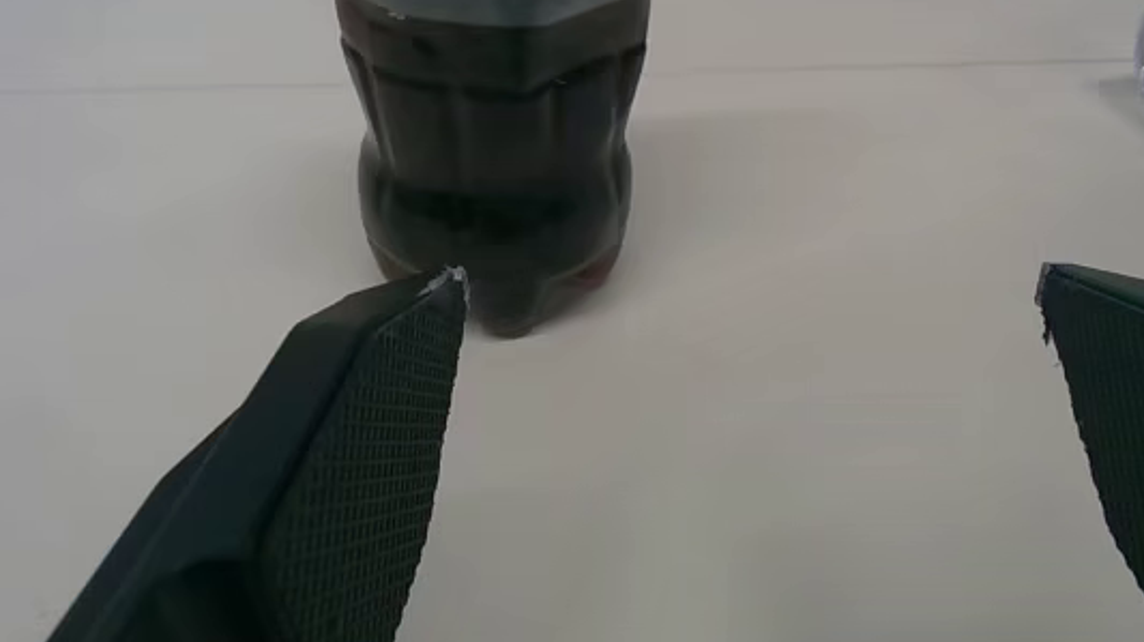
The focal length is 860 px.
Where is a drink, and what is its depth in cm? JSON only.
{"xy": [494, 33], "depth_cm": 15.0}
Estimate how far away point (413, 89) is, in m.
0.16
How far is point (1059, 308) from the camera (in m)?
0.10
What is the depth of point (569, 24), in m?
0.15
